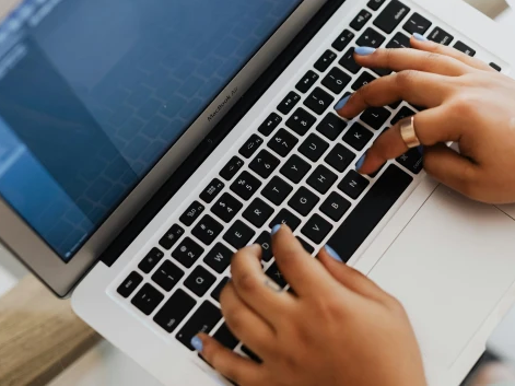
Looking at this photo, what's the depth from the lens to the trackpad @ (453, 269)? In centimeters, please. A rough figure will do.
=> About 76 centimeters from the camera.
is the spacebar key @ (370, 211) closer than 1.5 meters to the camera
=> yes
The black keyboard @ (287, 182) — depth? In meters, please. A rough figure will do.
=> It's 0.78 meters away.
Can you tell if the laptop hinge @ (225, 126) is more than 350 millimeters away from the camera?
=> yes
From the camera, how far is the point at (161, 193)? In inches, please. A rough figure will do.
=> It's roughly 31 inches from the lens.
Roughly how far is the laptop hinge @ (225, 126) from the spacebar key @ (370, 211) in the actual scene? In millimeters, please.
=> About 118 millimeters, straight-line.
